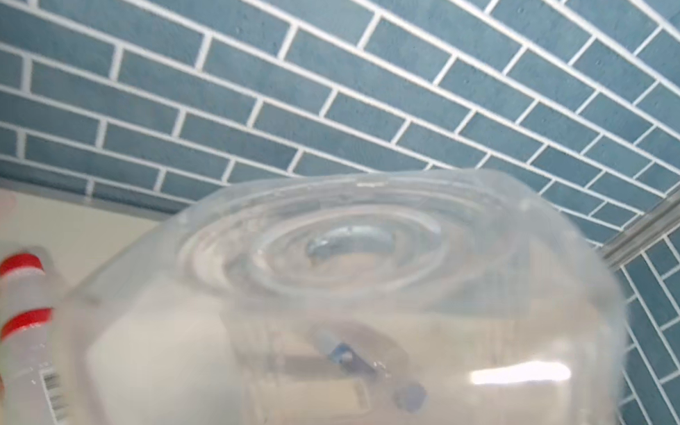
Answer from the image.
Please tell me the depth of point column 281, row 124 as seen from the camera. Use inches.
The camera is 19.7 inches from point column 281, row 124.
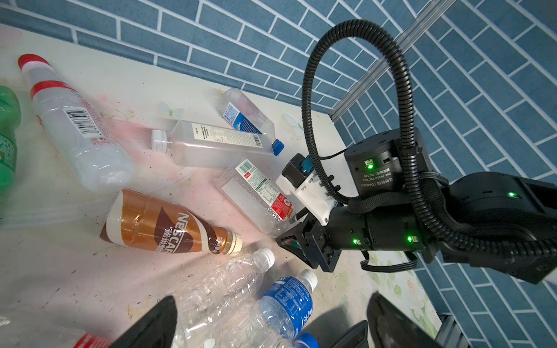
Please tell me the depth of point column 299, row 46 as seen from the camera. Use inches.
The camera is 20.1 inches from point column 299, row 46.
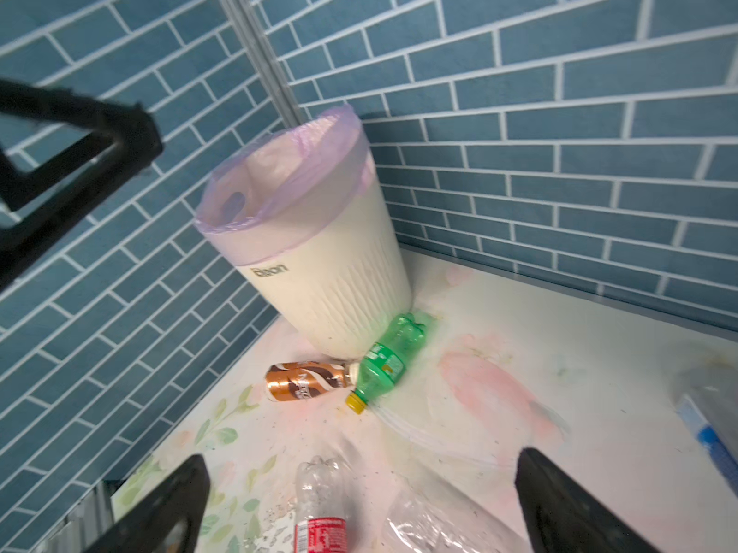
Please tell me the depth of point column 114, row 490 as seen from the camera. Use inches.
The camera is 22.7 inches from point column 114, row 490.
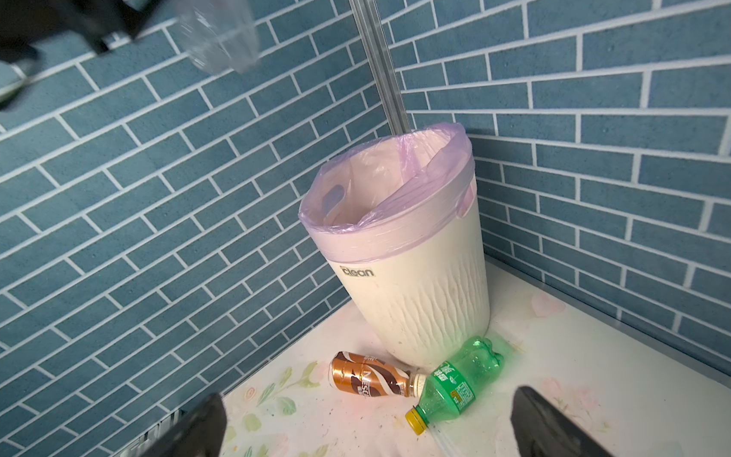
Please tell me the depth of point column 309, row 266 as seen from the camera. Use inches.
The camera is 27.3 inches from point column 309, row 266.
